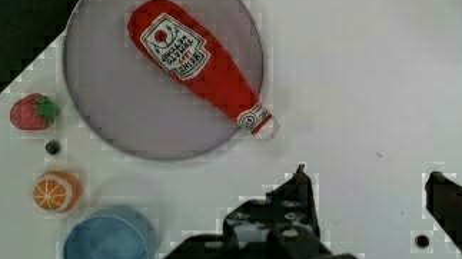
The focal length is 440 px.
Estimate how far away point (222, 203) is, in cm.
53.7
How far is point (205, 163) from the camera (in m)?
0.537
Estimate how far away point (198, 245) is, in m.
0.103
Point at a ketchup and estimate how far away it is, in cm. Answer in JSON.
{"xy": [196, 67], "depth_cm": 48.1}
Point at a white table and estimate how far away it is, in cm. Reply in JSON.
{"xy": [375, 73], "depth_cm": 54.4}
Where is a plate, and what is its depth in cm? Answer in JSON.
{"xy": [110, 122], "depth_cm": 52.8}
